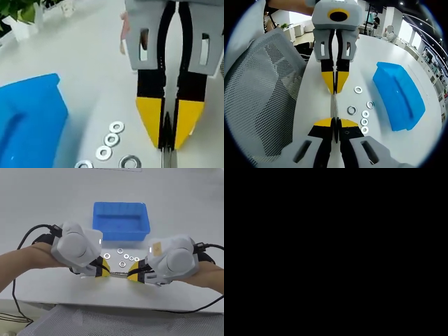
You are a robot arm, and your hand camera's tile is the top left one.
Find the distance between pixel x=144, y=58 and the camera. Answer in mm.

about 136 millimetres

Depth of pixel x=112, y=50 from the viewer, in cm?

about 33.2 centimetres

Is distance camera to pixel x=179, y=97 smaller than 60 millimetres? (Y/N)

N

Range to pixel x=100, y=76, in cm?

about 26.4 centimetres

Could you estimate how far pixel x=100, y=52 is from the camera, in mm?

about 337 millimetres

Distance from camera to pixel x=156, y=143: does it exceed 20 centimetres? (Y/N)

N

